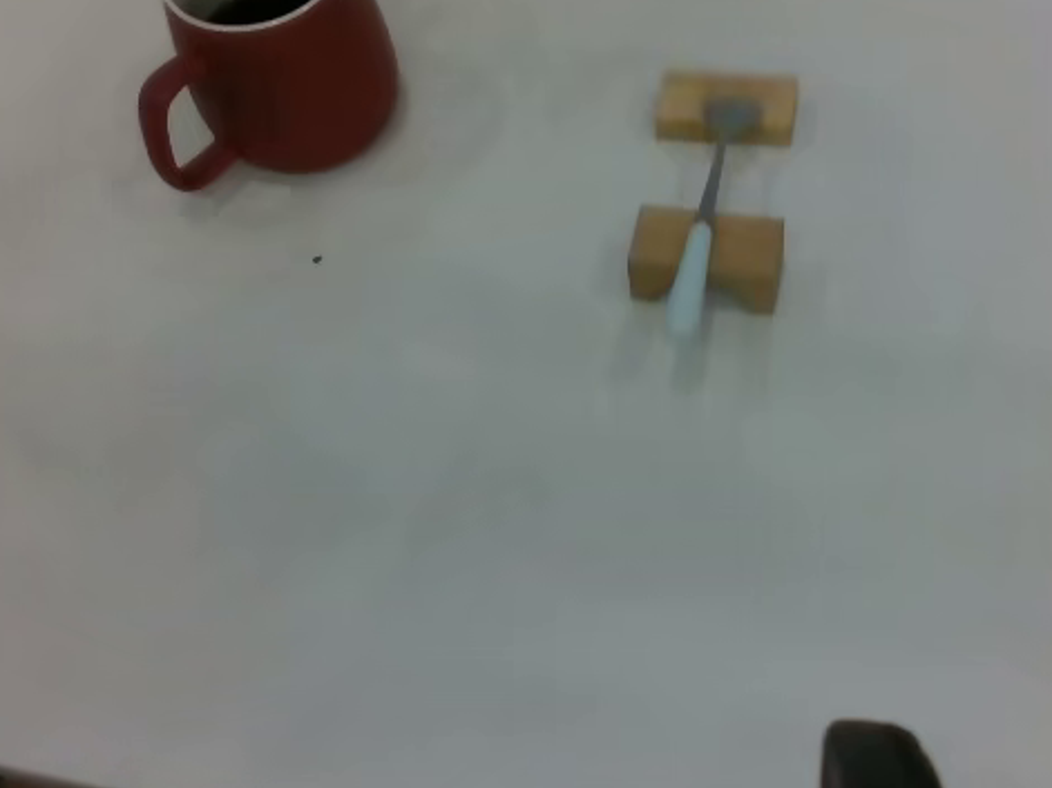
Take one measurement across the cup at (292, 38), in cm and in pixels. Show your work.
True size ~ 9.2 cm
Opposite edges: (175, 56), (385, 25)
Size in the image = sqrt((385 - 175)**2 + (56 - 25)**2) = 212 px
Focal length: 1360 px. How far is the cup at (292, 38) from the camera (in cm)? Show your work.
Distance from the camera = focal length * true size / size in the image = 1360 * 9.2 / 212 = 59.0 cm
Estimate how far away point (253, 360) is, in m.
0.57
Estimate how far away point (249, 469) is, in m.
0.55
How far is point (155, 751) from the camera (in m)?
0.49
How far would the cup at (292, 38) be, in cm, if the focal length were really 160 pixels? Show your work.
Distance from the camera = focal length * true size / size in the image = 160 * 9.2 / 212 = 6.9 cm
